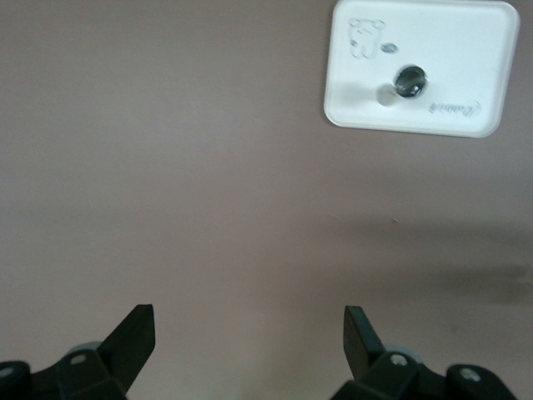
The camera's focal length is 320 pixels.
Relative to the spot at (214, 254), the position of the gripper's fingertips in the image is lower.
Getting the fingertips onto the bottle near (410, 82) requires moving 21.5 centimeters to the right, 21.1 centimeters up and 32.2 centimeters forward.
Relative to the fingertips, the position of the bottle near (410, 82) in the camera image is higher.
